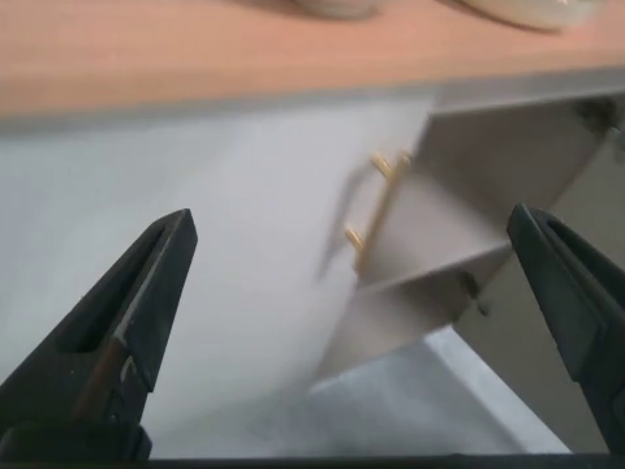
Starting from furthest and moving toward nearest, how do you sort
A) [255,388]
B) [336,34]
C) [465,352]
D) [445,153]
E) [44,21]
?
[465,352]
[445,153]
[255,388]
[336,34]
[44,21]

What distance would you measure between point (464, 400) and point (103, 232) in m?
0.95

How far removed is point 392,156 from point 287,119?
0.393 ft

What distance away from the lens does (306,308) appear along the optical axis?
0.51m

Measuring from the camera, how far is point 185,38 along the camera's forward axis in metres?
0.22

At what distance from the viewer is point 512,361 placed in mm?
841

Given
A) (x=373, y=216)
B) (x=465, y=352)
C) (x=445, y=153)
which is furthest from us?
(x=465, y=352)

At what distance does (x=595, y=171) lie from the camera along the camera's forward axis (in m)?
0.62

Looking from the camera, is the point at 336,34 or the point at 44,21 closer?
the point at 44,21

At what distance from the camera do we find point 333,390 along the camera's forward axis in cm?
94.2

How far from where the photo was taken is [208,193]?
29.2cm

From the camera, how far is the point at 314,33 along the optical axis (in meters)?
0.25

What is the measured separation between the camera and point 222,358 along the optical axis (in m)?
0.50

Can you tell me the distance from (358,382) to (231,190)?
782mm

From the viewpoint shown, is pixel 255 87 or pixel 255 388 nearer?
pixel 255 87

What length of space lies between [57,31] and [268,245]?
0.22 meters

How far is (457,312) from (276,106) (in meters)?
0.79

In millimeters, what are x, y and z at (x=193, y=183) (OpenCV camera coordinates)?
(-77, -33, 279)

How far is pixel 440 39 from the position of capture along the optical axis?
0.947 ft

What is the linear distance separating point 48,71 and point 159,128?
63mm

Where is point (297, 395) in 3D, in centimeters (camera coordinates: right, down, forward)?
(-2.7, 29.5, 77.5)

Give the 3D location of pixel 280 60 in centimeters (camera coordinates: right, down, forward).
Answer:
(-1.7, -9.2, 22.7)

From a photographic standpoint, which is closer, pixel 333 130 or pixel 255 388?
pixel 333 130
